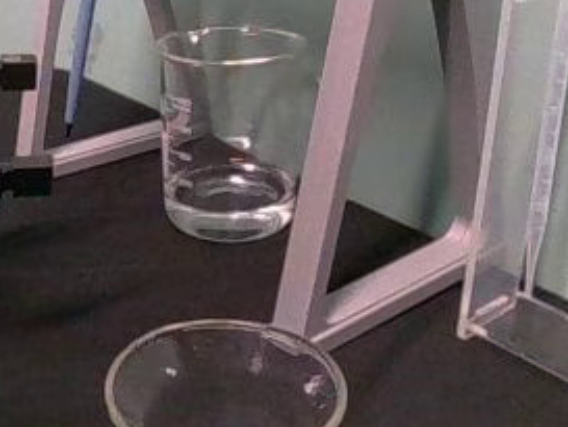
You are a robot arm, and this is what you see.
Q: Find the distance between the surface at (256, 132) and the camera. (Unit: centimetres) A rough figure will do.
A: 49 cm.
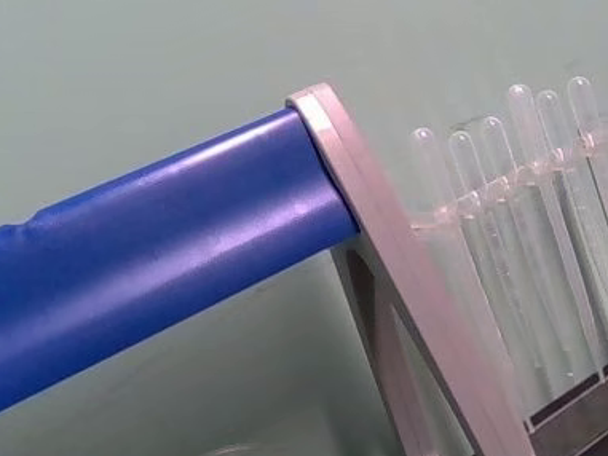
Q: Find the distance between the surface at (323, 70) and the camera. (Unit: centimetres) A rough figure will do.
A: 45 cm.
